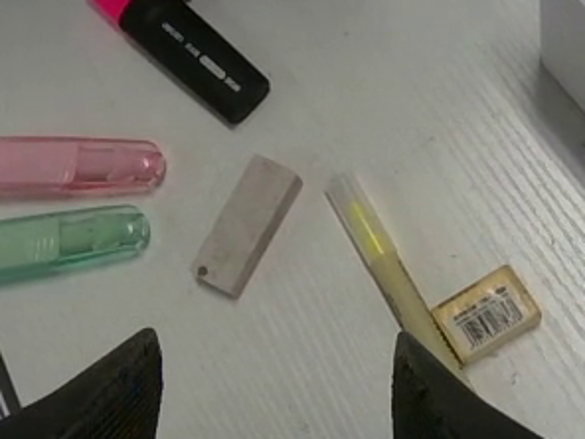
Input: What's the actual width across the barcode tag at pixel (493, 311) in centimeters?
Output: 3.1 cm
